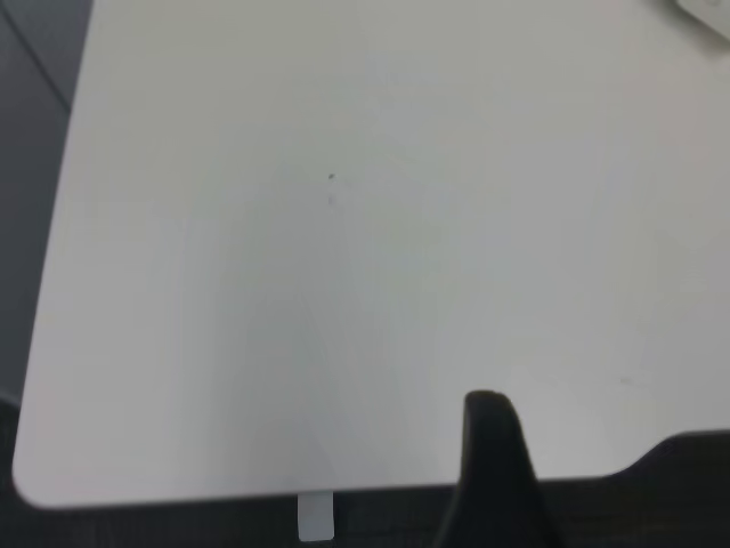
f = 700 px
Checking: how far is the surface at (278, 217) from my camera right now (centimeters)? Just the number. 54.8
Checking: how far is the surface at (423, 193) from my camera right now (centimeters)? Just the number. 55.1
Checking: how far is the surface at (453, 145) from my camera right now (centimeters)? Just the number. 56.7
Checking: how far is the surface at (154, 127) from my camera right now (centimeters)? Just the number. 58.8
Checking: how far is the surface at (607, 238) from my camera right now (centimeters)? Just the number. 52.8
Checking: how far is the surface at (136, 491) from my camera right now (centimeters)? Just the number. 46.7
